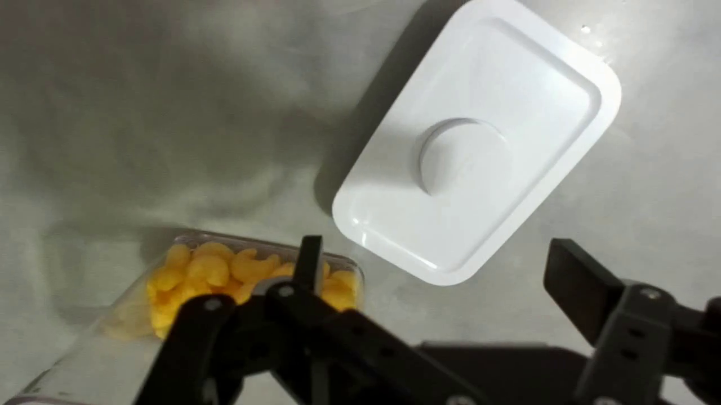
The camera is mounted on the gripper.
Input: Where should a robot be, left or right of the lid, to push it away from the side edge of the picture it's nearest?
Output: right
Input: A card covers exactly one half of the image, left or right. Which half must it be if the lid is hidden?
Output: right
